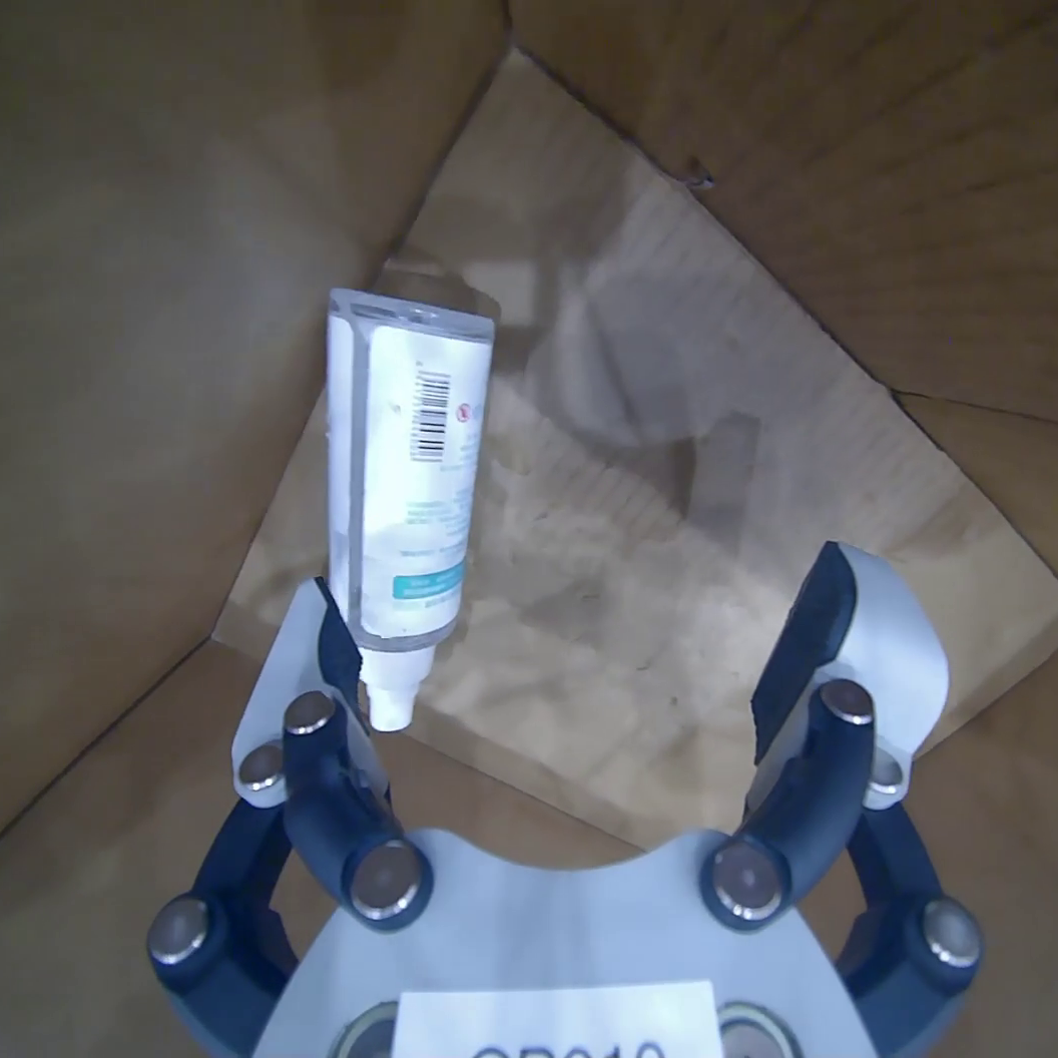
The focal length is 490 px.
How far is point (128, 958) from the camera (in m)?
0.10
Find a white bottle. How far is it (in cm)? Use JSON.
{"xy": [406, 365], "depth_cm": 11.0}
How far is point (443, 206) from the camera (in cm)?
12.4
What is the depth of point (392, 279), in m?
0.13
